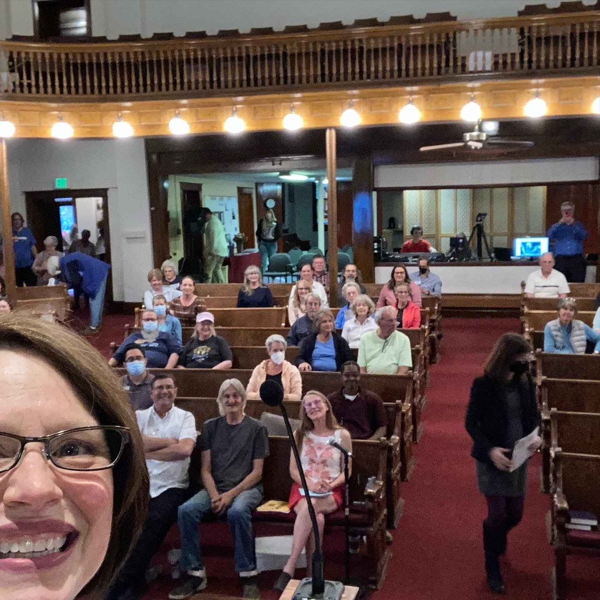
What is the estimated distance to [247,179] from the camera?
1686 cm

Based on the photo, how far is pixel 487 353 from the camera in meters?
8.62

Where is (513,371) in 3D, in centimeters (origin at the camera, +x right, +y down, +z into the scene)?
(115, 39, 365)

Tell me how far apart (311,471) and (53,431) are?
3519 mm

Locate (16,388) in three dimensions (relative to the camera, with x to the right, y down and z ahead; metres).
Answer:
(-0.30, 0.09, 0.72)

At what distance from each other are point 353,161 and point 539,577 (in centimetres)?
857

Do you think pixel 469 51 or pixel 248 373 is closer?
pixel 248 373

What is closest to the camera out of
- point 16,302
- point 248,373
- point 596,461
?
point 596,461

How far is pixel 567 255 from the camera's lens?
9.94 metres

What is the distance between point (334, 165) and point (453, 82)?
5.89ft

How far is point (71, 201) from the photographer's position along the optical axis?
1405 cm

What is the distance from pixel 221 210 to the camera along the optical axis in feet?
51.8

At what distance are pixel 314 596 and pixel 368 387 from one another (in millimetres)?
2899

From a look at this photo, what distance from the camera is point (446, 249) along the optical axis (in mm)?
14547

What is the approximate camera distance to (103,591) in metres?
0.80

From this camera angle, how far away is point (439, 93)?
8.70m

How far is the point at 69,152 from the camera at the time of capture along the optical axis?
12.5m

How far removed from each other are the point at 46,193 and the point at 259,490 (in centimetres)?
1013

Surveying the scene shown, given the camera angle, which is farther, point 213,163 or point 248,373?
point 213,163

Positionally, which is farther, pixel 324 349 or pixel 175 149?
pixel 175 149

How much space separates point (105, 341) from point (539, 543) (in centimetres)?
715

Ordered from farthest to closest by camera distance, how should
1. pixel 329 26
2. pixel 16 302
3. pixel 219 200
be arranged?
pixel 219 200 > pixel 329 26 > pixel 16 302

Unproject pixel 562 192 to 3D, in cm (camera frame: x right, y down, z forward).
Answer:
(540, -221, 1402)
